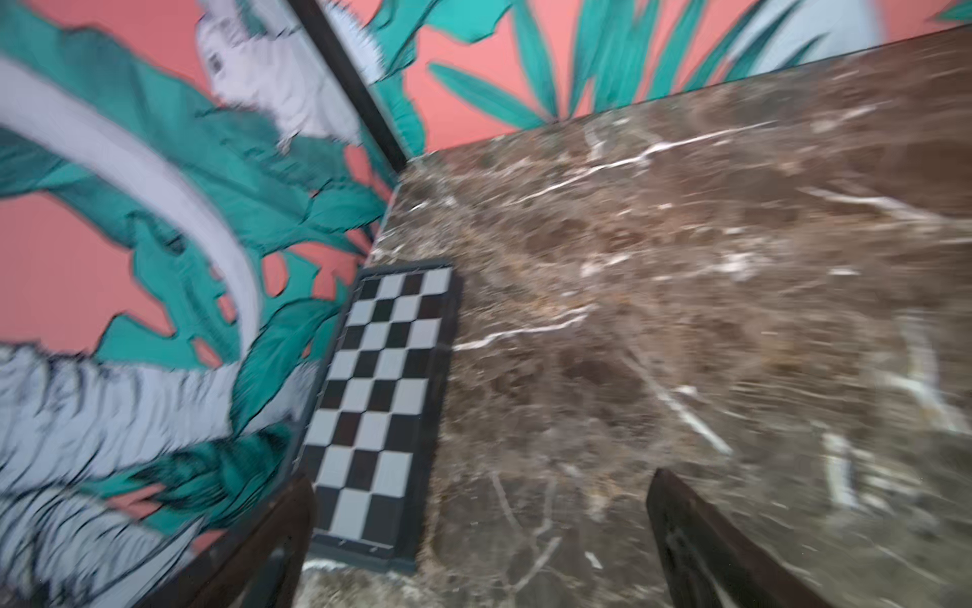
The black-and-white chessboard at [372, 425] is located 21 cm from the end effector's fingertips.
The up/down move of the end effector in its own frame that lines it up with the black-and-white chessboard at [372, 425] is 13 cm down.
